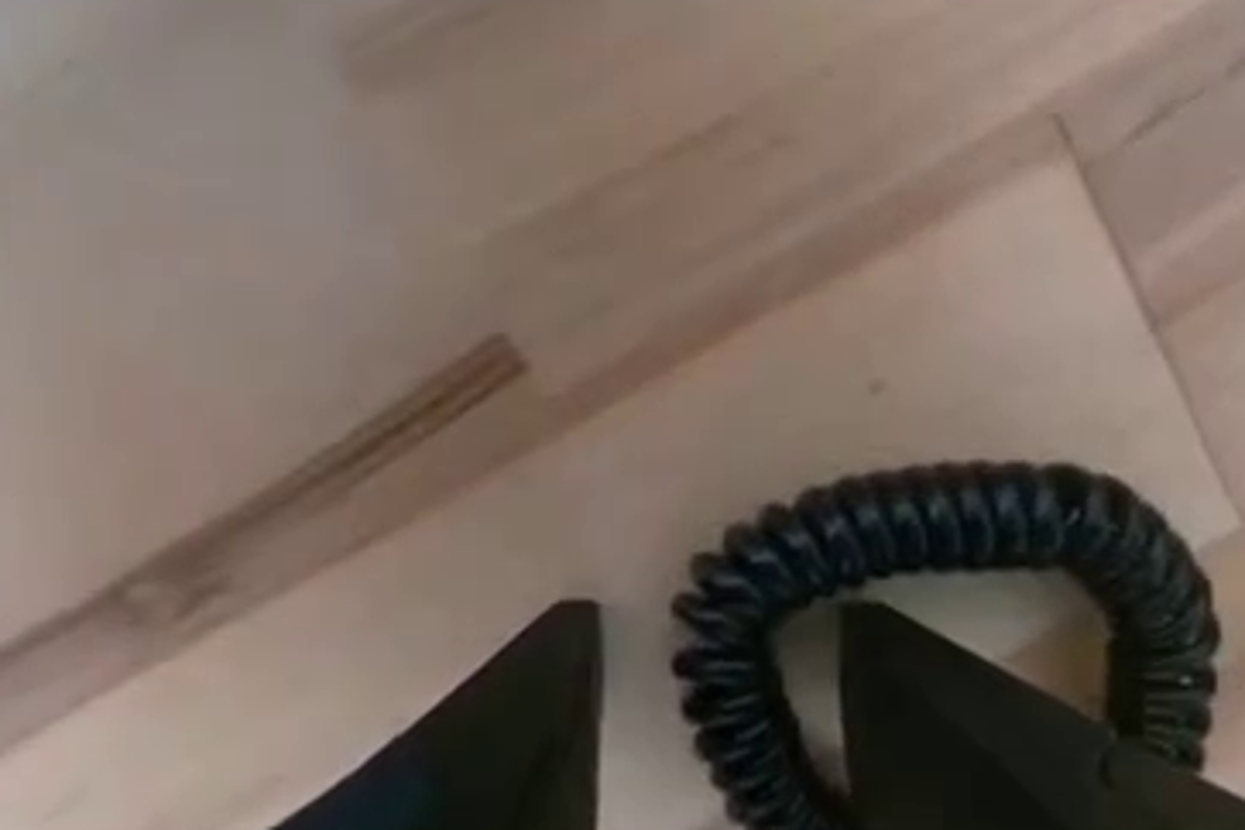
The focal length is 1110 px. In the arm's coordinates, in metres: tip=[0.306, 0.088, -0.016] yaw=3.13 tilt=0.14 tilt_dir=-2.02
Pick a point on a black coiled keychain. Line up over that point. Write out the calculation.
Black coiled keychain: pixel (944, 519)
Spot straight below the gripper: (725, 659)
Error right in the image ≈ 0.017 m
Error up in the image ≈ 0.017 m
Image right, in the arm's axes = (cos(yaw), sin(yaw)) = (cos(3.13), sin(3.13)) = (-1.000, 0.012)
Image up, in the arm's axes = (-sin(yaw), cos(yaw)) = (-0.012, -1.000)
Move = error right · image right + error up · image up = 0.017 · (-1.000, 0.012) + 0.017 · (-0.012, -1.000) = (-0.017, -0.017) m
Goal = tip + move = (0.306, 0.088) + (-0.017, -0.017) = (0.289, 0.071) m
Distance to move = √((-0.017)² + (-0.017)²) = 0.024 m
Already lined up (within 0.02 m)? 0.024 ≥ 0.02, so no
